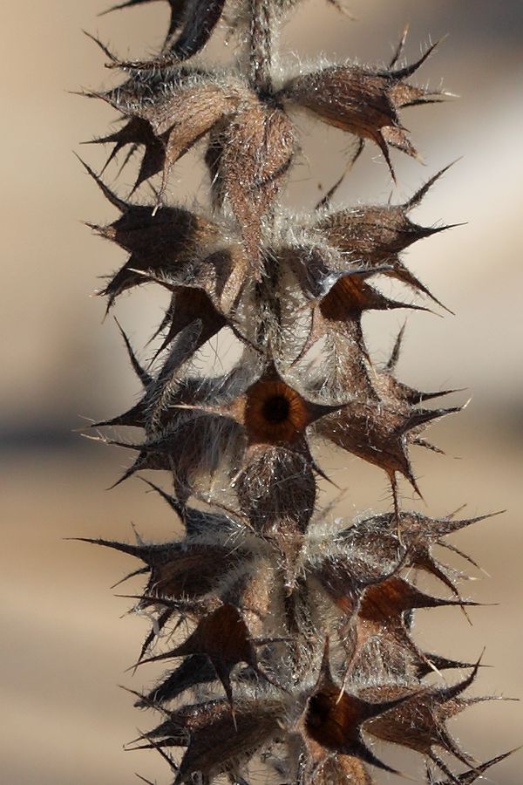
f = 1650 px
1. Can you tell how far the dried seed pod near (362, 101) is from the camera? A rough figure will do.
106 mm
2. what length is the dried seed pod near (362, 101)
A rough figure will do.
10 mm
